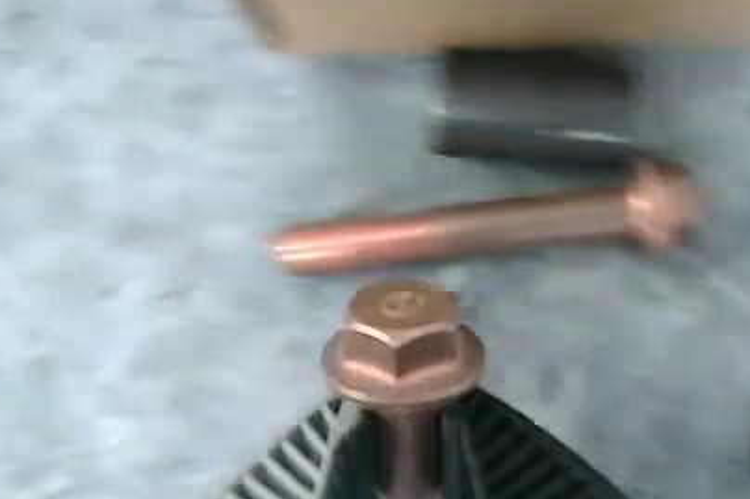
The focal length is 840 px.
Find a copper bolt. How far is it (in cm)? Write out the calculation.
Position in the image: (654, 208)
Opposite edges: (285, 231), (698, 203)
Apparent size = sqrt((698 - 285)^2 + (231 - 203)^2) = 414 px
Actual size: about 7.9 cm
Distance = focal length * actual size / apparent size = 840 * 7.9 / 414 = 16.0 cm
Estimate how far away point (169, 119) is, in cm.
16.2
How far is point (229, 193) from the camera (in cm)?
16.3
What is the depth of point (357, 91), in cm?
16.5
